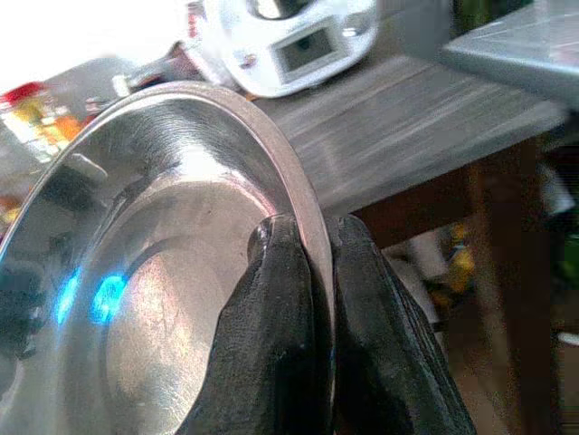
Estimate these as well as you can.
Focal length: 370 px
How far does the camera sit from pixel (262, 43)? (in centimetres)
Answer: Pixel (262, 43) sits about 62.6 centimetres away.
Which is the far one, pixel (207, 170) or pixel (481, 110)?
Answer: Looks like pixel (481, 110).
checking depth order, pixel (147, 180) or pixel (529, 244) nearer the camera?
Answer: Pixel (147, 180), it seems.
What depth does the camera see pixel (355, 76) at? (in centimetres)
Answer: It's about 58.6 centimetres away.
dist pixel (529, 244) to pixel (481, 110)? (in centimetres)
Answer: Approximately 13.7 centimetres.
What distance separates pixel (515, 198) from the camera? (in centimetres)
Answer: Close to 31.3 centimetres.
